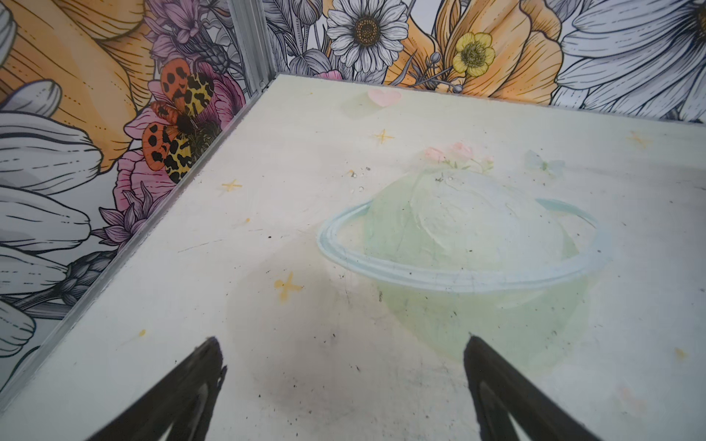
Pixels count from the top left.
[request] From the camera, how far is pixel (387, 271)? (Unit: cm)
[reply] 21.8 centimetres
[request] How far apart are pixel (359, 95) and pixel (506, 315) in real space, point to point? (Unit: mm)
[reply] 335 millimetres
